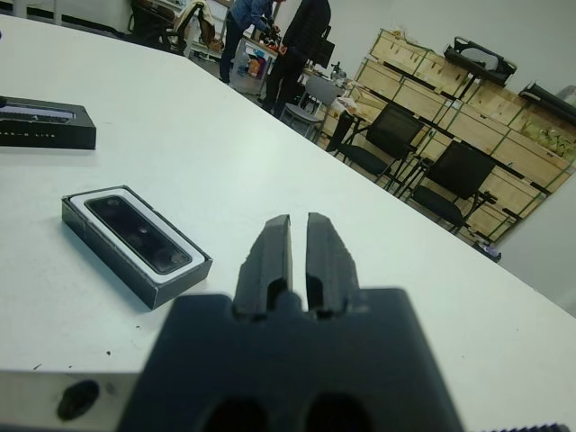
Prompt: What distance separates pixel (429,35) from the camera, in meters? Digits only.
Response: 2.84

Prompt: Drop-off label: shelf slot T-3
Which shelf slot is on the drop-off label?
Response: The drop-off label says shelf slot T-3.

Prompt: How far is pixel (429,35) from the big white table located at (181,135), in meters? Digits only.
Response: 3.51

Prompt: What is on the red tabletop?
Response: The tabletop is white, not red; boxes are on it.

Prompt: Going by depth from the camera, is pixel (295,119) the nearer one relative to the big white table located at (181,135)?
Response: no

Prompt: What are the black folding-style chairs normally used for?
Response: Sitting on

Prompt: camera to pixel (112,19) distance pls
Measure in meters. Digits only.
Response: 3.16

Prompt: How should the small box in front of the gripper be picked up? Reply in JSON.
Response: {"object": "small black and white box", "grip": "across its narrow sides", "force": "gentle", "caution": "avoid crushing the box"}

